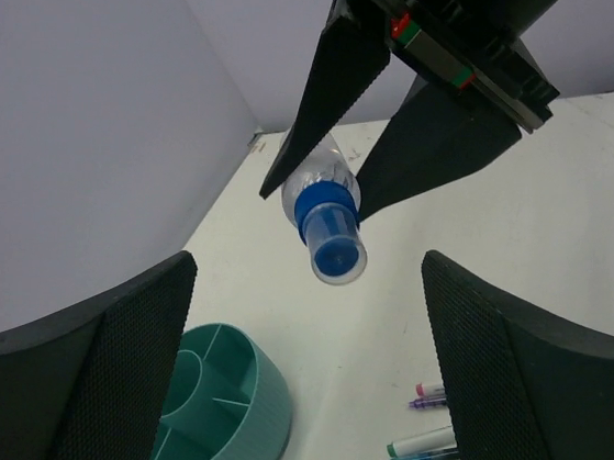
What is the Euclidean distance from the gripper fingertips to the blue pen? 29.6cm
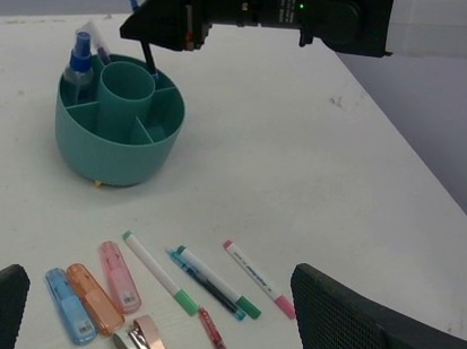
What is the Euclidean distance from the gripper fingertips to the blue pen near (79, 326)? 31.3cm
